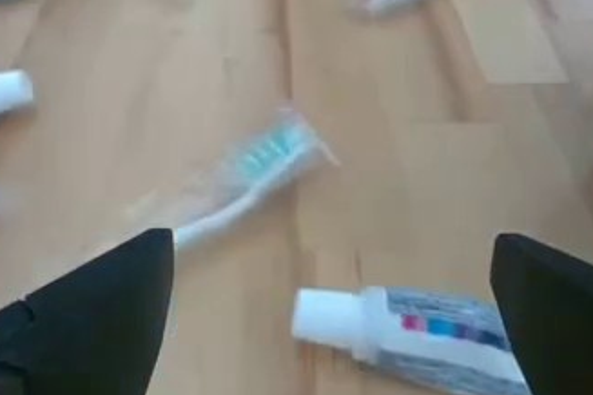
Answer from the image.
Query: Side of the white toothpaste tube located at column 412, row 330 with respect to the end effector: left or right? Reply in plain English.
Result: To grasp the white toothpaste tube located at column 412, row 330, the jaws have to slide right.
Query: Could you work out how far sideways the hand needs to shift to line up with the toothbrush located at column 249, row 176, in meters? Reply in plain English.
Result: The off-center distance of the toothbrush located at column 249, row 176 from the gripper centerline is 0.026m to the left.
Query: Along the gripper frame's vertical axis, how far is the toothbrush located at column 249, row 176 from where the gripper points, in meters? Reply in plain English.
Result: In the end effector's frame, the vertical correction needed to align with the toothbrush located at column 249, row 176 is 0.032m down.
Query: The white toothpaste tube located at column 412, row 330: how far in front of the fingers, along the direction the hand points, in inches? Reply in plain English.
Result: Along where the gripper points, the separation between its tips and the white toothpaste tube located at column 412, row 330 is 1.9in.
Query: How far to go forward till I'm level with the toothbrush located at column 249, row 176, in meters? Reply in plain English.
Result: The remaining forward travel before the fingers are even with the toothbrush located at column 249, row 176 is 0.111m.
